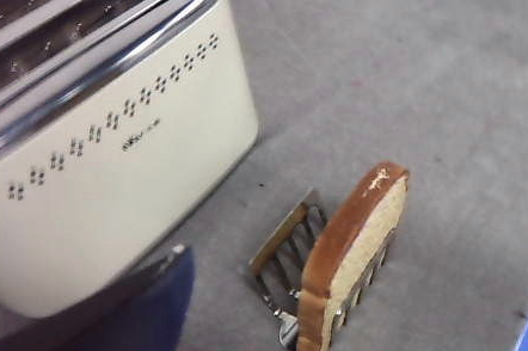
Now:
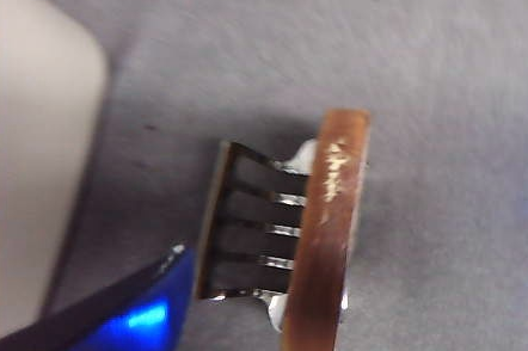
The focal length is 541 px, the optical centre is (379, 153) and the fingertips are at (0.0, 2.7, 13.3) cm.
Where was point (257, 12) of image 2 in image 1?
[359, 144]
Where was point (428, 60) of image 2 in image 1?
[459, 208]
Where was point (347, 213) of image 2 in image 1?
[367, 211]
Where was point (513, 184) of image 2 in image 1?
[492, 309]
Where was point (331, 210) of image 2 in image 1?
[360, 202]
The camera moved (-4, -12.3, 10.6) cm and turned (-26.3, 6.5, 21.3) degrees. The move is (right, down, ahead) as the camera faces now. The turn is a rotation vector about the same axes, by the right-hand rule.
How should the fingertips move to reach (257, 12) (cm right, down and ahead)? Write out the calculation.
Same point in image 1: (359, 144)
Lens distortion: small
With the camera's turn undone = (359, 144) rotated by (26.3, -6.5, -21.3) degrees = (239, -99)
Parallax in y = -99 - 12 = -111 px
Pixels from centre = -99 - 153 = -252 px
Depth = (focal length × move down - pixels from centre × move ahead) / parallax = (541 × (-12.3) - (-252) × 10.6) / (-111) = (-6654.3 - (-2671.2)) / (-111) = -3983.1 / (-111) = 35.9 cm
Right of the camera = (x - centre x) × depth / focal length = (257 - 379) × 35.9 / 541 = -8.1 cm
Down from the camera = (y - centre y) × depth / focal length = (12 - 153) × 35.9 / 541 = -9.4 cm
Offset = (right, down, depth) - fingertips = (-8.1, -9.4, 35.9) - (0.0, 2.7, 13.3) = (-8.1, -12.1, 22.6) cm
Between the fingers? no
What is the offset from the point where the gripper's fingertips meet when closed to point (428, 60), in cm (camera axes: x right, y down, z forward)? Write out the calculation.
Same point in image 1: (459, 208)
Lens distortion: small
With the camera's turn undone = (459, 208) rotated by (26.3, -6.5, -21.3) degrees = (368, -67)
Parallax in y = -67 - 60 = -127 px
Pixels from centre = -67 - 153 = -220 px
Depth = (focal length × move down - pixels from centre × move ahead) / parallax = (541 × (-12.3) - (-220) × 10.6) / (-127) = (-6654.3 - (-2332)) / (-127) = -4322.3 / (-127) = 34.0 cm
Right of the camera = (x - centre x) × depth / focal length = (428 - 379) × 34.0 / 541 = 3.1 cm
Down from the camera = (y - centre y) × depth / focal length = (60 - 153) × 34.0 / 541 = -5.8 cm
Offset = (right, down, depth) - fingertips = (3.1, -5.8, 34.0) - (0.0, 2.7, 13.3) = (3.1, -8.5, 20.7) cm
Between the fingers? no
